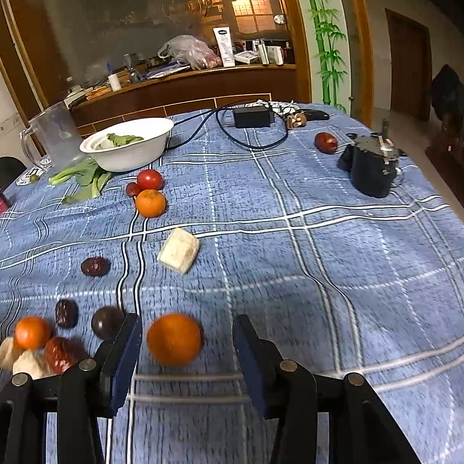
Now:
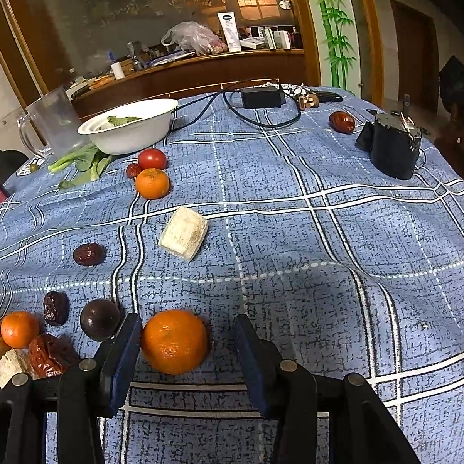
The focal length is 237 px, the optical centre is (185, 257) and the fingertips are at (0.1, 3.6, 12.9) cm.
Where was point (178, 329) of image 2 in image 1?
[175, 329]
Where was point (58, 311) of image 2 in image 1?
[69, 316]
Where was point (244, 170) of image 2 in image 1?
[232, 192]
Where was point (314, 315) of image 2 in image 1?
[287, 320]
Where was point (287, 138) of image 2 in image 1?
[273, 160]
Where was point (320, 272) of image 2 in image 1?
[292, 284]
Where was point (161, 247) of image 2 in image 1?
[159, 261]
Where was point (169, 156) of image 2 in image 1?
[165, 176]
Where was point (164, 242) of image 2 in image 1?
[162, 258]
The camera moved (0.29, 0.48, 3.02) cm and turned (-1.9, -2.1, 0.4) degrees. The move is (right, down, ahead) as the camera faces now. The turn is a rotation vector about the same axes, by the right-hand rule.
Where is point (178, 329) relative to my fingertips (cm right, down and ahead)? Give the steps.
In image 1: (175, 329)
Lens distortion: small
Without the rotation = (175, 329) rotated by (1.9, 2.1, -0.4) degrees = (184, 320)
Parallax in y = 320 - 329 = -9 px, too small to triangulate
Estimated depth: about 10.9 cm
Right of the camera = (x - centre x) * depth / focal length = (178 - 185) * 10.9 / 237 = -0.3 cm
Down from the camera = (y - centre y) * depth / focal length = (329 - 257) * 10.9 / 237 = 3.3 cm
Offset = (right, down, depth) - fingertips = (-0.3, 3.3, 10.9) - (0.1, 3.6, 12.9) = (-0.4, -0.3, -2.0) cm
Would the fingertips close on that exact spot? yes
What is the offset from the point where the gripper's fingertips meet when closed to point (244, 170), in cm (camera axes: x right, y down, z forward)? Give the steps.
In image 1: (232, 192)
Lens distortion: too large to triangulate
Estimated depth: about 21.3 cm
Right of the camera: about 5.7 cm
Down from the camera: about -8.4 cm
Offset = (right, down, depth) - fingertips = (5.7, -8.4, 21.3) - (0.1, 3.6, 12.9) = (5.6, -12.0, 8.4) cm
Would the fingertips close on that exact spot? no
